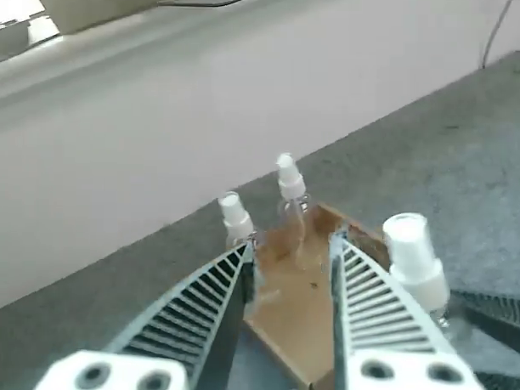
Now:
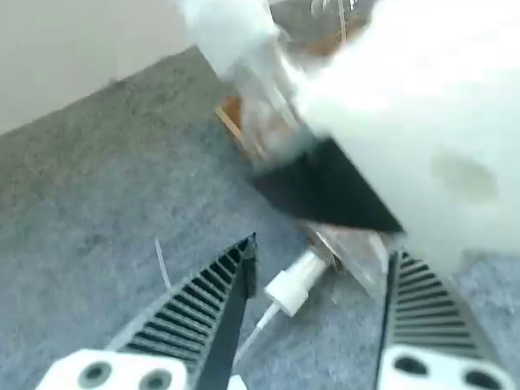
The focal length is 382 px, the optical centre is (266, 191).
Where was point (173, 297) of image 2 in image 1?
on the gripper
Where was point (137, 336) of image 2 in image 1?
on the gripper
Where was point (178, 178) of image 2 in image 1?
hidden
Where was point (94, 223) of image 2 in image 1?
hidden
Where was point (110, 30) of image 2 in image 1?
[117, 209]
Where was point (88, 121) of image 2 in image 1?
[96, 284]
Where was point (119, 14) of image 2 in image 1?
[124, 197]
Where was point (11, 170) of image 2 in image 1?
[29, 334]
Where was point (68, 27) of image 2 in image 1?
[83, 212]
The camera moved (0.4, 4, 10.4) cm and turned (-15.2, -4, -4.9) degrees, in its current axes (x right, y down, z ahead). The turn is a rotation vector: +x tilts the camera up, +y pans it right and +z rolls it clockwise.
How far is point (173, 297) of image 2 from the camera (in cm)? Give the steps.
Same point in image 1: it moves with the camera, so can't triangulate
Estimated depth ≈ 10.0 cm
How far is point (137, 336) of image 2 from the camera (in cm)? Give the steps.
Same point in image 1: it moves with the camera, so can't triangulate
Estimated depth ≈ 8.7 cm
